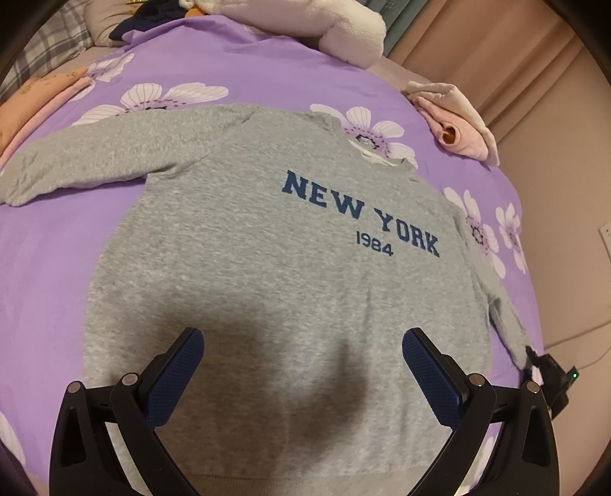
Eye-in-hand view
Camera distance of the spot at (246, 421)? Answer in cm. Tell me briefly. The spot at (246, 421) is at a depth of 12.0cm.
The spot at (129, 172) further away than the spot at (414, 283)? No
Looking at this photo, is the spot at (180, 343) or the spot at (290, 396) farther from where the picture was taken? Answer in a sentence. Given the spot at (180, 343) and the spot at (290, 396), the farther one from the lens is the spot at (290, 396).
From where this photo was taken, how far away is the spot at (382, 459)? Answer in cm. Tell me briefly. The spot at (382, 459) is at a depth of 13.9cm.
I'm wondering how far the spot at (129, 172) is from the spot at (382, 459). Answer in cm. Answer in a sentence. Between the spot at (382, 459) and the spot at (129, 172), the distance is 33.1cm.
